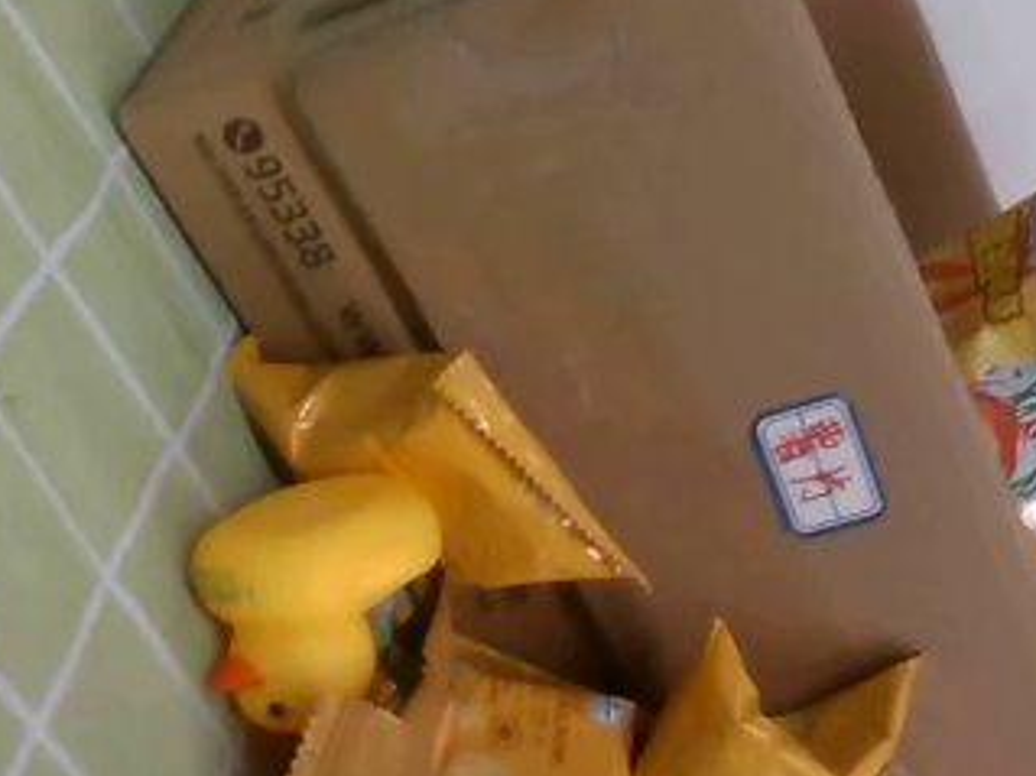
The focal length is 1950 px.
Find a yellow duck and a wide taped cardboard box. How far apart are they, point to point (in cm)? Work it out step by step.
Yellow duck: at (300, 563), depth: about 38.9 cm
Wide taped cardboard box: at (560, 86), depth: about 40.5 cm
Difference in the image plane: about 10.8 cm
Depth difference = 40.5 - 38.9 = 1.6 cm
Straight-line distance = sqrt(difference in the image plane^2 + depth difference^2) = sqrt(10.8^2 + 1.6^2) = 10.9 cm
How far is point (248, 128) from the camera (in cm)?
41.7
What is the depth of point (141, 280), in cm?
41.2
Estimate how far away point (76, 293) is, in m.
0.388
